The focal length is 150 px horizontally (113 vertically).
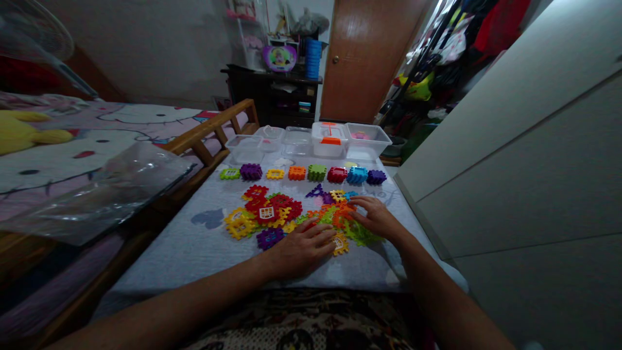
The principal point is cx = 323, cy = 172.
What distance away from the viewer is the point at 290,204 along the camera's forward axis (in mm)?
395

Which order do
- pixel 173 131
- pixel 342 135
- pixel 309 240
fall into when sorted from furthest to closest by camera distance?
pixel 173 131 → pixel 342 135 → pixel 309 240

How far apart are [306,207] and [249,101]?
912mm

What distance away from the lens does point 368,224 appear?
0.314 meters

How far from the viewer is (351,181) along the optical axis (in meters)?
0.503

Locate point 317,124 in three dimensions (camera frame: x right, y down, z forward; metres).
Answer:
(-0.026, -0.266, 0.632)

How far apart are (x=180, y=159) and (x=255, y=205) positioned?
11.60 inches

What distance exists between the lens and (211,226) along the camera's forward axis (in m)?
0.338

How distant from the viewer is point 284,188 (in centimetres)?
45.9

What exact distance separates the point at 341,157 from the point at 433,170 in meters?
0.623

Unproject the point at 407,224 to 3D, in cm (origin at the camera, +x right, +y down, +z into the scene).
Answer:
(56.2, 46.5, 101.5)

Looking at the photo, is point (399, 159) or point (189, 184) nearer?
point (189, 184)

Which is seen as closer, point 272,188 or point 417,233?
point 272,188

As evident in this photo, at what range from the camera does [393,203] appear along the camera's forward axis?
460 mm

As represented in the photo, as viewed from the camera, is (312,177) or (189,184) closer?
(312,177)

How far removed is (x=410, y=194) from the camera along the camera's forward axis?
110.6 cm

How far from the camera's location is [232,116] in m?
0.724

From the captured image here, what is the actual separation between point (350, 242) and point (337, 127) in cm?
56.8

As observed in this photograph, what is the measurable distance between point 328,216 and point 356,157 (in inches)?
14.69

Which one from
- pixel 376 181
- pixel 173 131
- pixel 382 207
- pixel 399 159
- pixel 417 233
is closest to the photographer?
pixel 382 207

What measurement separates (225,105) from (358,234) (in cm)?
280.8

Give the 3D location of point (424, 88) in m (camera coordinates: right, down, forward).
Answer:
(0.904, -1.006, 1.351)

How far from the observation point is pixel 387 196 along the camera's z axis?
483 millimetres
